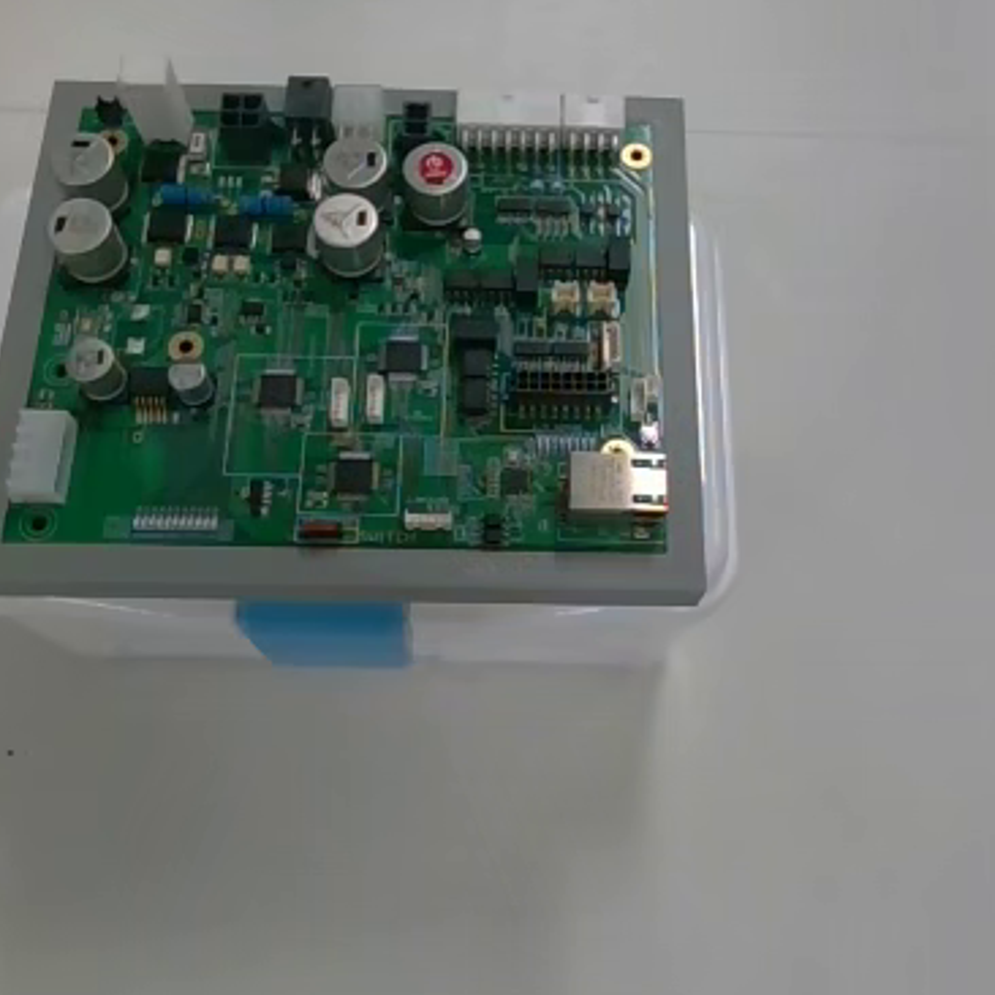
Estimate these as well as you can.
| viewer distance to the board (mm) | 293 |
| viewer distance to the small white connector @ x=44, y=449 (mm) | 274 |
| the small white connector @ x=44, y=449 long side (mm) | 25 |
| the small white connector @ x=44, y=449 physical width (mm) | 15 |
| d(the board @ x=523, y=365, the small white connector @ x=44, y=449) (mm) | 127 |
